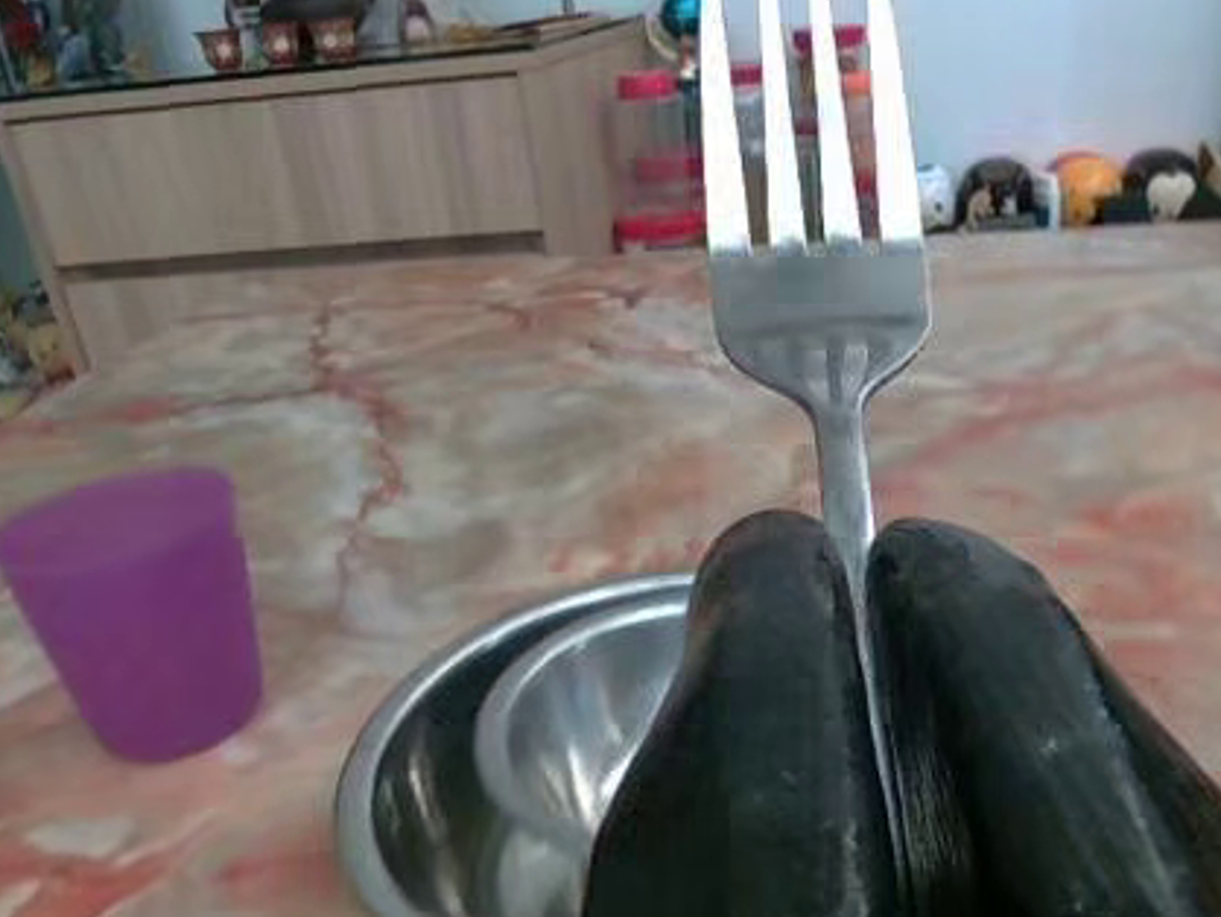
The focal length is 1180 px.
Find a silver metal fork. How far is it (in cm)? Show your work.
Position in the image: (825, 316)
Opposite edges: (714, 299), (926, 274)
Size in pixels = √((926 − 714)² + (299 − 274)²) = 213 px
Actual size ≈ 2.3 cm
Distance = focal length × actual size ÷ size in pixels = 1180 × 2.3 ÷ 213 = 12.7 cm
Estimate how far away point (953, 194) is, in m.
1.232
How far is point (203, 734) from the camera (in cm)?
31.4
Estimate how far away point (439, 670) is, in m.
0.250
